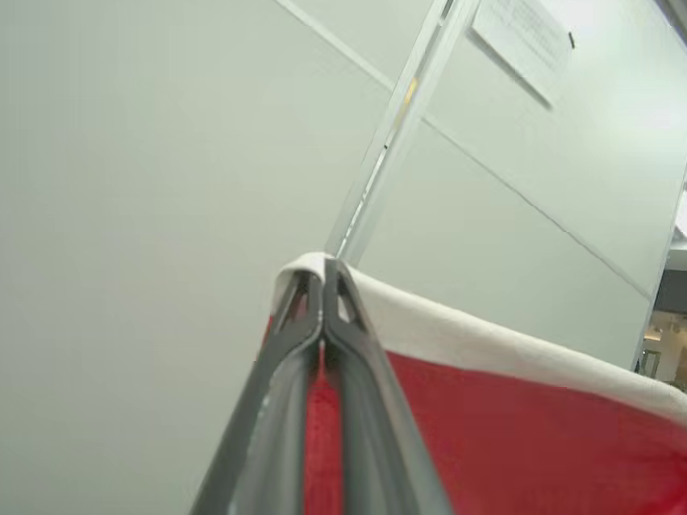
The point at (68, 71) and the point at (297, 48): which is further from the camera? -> Of the point at (68, 71) and the point at (297, 48), the more distant from the viewpoint is the point at (297, 48).
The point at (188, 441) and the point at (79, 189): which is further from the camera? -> Of the point at (188, 441) and the point at (79, 189), the more distant from the viewpoint is the point at (188, 441).
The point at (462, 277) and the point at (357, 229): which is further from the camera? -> Of the point at (462, 277) and the point at (357, 229), the more distant from the viewpoint is the point at (462, 277).
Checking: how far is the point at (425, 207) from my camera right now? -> The range from the camera to the point at (425, 207) is 63.9 centimeters.
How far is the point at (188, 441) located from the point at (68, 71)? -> The direct distance between the point at (188, 441) and the point at (68, 71) works out to 47.7 centimeters.
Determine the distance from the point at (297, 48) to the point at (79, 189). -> Between the point at (297, 48) and the point at (79, 189), the distance is 32.5 centimeters.
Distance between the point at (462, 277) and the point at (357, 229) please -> The point at (462, 277) and the point at (357, 229) sit about 23.0 centimeters from each other.
